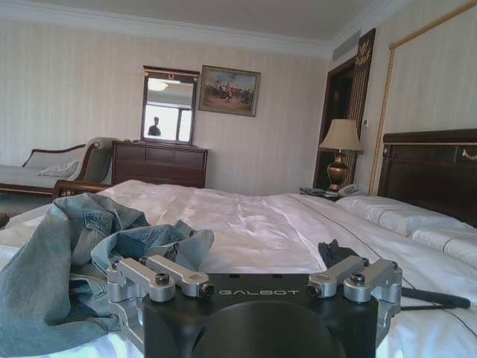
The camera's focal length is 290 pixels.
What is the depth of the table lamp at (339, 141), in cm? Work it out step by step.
Real size ≈ 58.1 cm
Edges: (335, 119), (347, 176)
Size in the image = √((347 - 335)² + (176 - 119)²) = 58 px
Depth = focal length × real size / size in the image = 290 × 58.1 / 58 = 290.5 cm
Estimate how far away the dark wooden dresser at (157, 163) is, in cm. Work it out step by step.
Real size ≈ 114.0 cm
Edges: (113, 162), (206, 166)
Size in the image = √((206 - 113)² + (166 - 162)²) = 93 px
Depth = focal length × real size / size in the image = 290 × 114.0 / 93 = 355.5 cm
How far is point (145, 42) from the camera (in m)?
3.857
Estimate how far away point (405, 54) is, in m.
2.398
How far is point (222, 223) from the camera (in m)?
1.338
